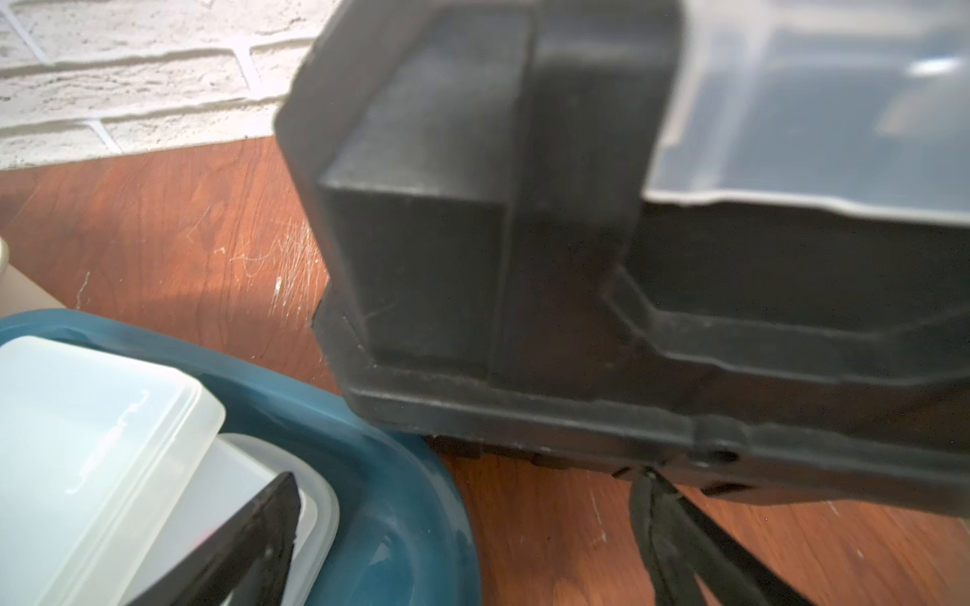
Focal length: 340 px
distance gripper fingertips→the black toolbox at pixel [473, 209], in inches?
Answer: 3.0 inches.
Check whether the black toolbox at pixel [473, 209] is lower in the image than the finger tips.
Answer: No.
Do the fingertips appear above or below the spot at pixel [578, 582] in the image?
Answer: Above.
